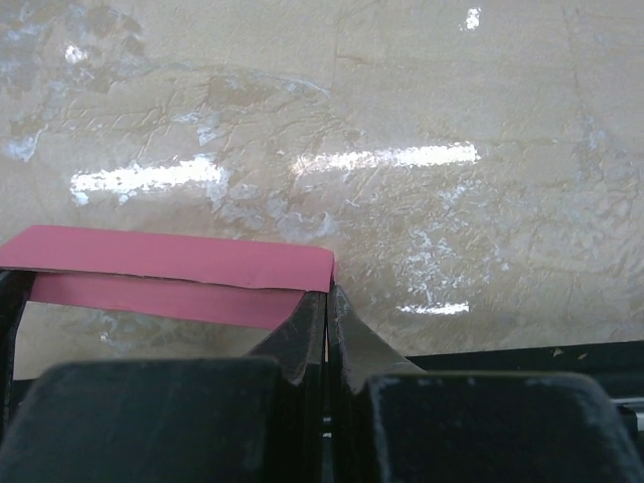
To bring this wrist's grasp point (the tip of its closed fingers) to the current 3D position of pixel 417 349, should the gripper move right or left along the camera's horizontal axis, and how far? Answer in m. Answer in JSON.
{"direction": "right", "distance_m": 0.052}

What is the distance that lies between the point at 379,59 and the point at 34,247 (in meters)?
0.195

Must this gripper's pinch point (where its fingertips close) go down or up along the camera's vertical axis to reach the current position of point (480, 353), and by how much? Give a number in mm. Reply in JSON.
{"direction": "down", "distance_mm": 44}

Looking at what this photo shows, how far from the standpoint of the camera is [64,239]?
15.7 cm

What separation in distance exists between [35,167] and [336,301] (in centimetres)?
22.1

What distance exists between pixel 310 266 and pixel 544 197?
15.3 centimetres

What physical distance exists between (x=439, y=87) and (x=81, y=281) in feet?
0.675

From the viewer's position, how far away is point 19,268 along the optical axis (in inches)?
5.73

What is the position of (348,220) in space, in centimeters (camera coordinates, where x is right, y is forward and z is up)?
(1.1, 23.0, 1.5)

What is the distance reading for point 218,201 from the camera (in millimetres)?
232

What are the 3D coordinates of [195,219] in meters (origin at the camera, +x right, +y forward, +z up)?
(-0.079, 0.233, 0.016)

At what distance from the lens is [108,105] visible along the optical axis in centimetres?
23.3

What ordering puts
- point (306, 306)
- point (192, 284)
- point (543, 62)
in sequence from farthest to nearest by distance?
point (543, 62) > point (192, 284) > point (306, 306)

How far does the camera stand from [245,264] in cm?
15.6

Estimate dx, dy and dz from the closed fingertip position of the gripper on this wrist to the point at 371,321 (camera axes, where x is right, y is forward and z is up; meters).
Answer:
(0.026, 0.082, -0.025)

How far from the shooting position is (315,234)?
231mm

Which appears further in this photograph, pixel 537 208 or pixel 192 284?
pixel 537 208

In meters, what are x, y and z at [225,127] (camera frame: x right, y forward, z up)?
(-0.061, 0.231, 0.070)

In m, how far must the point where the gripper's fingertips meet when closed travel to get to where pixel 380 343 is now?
0.060

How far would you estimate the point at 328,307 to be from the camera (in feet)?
0.392

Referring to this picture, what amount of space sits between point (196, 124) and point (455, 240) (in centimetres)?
16.5

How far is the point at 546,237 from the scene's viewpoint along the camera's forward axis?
22.6 centimetres

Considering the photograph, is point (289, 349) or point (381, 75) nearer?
point (289, 349)

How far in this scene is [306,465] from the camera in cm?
6.7

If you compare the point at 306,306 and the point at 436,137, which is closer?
the point at 306,306

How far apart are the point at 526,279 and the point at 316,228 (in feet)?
0.410

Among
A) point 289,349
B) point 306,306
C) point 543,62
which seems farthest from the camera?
point 543,62
